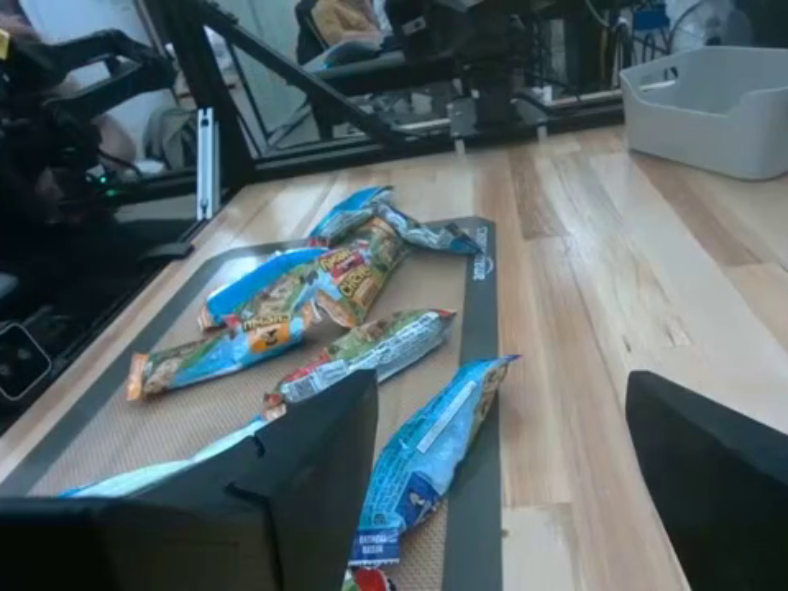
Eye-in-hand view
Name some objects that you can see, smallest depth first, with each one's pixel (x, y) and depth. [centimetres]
blue snack bag: [417, 465]; 24.7 cm
green snack bag: [388, 345]; 33.4 cm
blue snack bag: [235, 348]; 36.2 cm
green snack bag: [347, 279]; 39.4 cm
blue snack bag: [233, 297]; 42.2 cm
blue snack bag: [450, 238]; 45.4 cm
blue snack bag: [352, 212]; 47.6 cm

